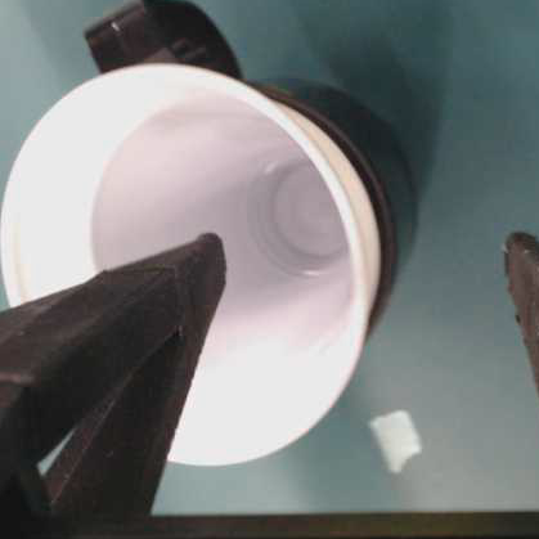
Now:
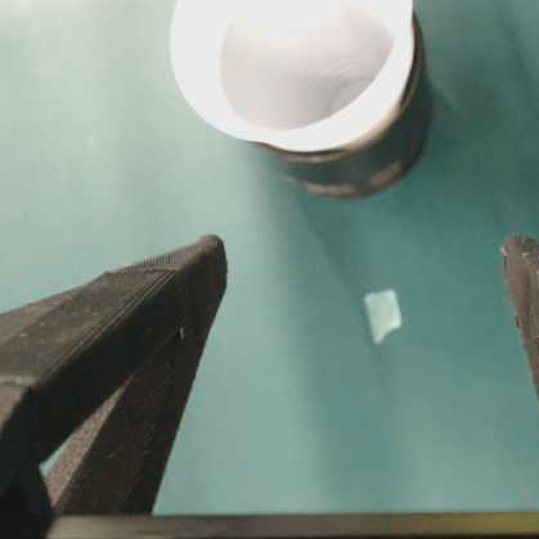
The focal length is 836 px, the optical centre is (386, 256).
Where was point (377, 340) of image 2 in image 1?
[395, 468]
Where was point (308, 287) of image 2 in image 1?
hidden
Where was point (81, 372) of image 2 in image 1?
on the gripper
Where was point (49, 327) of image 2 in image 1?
on the gripper
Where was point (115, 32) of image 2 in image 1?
out of view
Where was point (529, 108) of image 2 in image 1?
out of view
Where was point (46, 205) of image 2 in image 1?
out of view
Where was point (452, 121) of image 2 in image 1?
[443, 187]
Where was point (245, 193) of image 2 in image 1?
hidden
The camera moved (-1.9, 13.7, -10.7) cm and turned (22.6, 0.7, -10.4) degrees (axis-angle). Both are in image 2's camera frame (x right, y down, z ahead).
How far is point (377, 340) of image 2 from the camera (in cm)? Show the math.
In image 1: (395, 468)
Lens distortion: small
With the camera's turn undone = (395, 468) rotated by (-22.6, -0.7, 10.4) degrees = (305, 877)
Parallax in y = 877 - 340 = 537 px
Pixels from centre = 877 - 256 = 621 px
Depth = (focal length * move down - pixels from centre * move ahead) / parallax = (836 * 13.7 - 621 * (-10.7)) / 537 = (11453.2 - (-6644.7)) / 537 = 18097.9 / 537 = 33.7 cm
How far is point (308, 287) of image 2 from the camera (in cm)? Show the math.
In image 1: hidden, so can't triangulate
Estimated depth: about 34.4 cm
